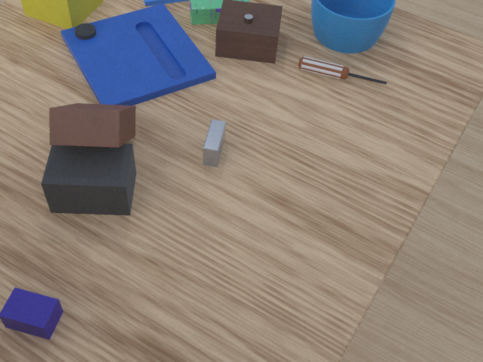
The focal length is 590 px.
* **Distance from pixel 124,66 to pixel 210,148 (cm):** 20.9
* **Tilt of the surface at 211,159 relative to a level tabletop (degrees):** 90
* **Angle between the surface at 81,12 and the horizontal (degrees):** 90
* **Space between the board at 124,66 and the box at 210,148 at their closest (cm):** 9.7
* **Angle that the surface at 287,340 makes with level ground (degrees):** 0
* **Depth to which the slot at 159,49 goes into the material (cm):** 0.6
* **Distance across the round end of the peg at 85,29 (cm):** 3.0
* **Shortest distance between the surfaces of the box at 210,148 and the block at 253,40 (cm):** 16.0
